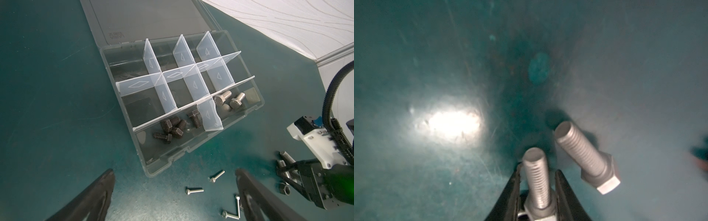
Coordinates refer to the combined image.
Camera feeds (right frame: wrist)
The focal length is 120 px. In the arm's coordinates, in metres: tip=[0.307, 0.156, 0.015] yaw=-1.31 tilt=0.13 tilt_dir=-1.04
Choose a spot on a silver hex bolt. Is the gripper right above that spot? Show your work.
Silver hex bolt: at (536, 177)
Where the gripper would land: (535, 177)
Gap right in the picture ≈ 0.000 m
Gap up in the picture ≈ 0.010 m
Picture right, in the arm's axes = (cos(yaw), sin(yaw)) = (cos(-1.31), sin(-1.31)) = (0.258, -0.966)
Picture up, in the arm's axes = (-sin(yaw), cos(yaw)) = (0.966, 0.258)
Move = gap right × picture right + gap up × picture up = 0.000 × (0.258, -0.966) + 0.010 × (0.966, 0.258) = (0.010, 0.003) m
Target = tip + move = (0.307, 0.156) + (0.010, 0.003) = (0.317, 0.159) m
Length of the move = √(0.010² + 0.003²) = 0.010 m
Lined up (within 0.02 m)? 0.010 < 0.02, so yes
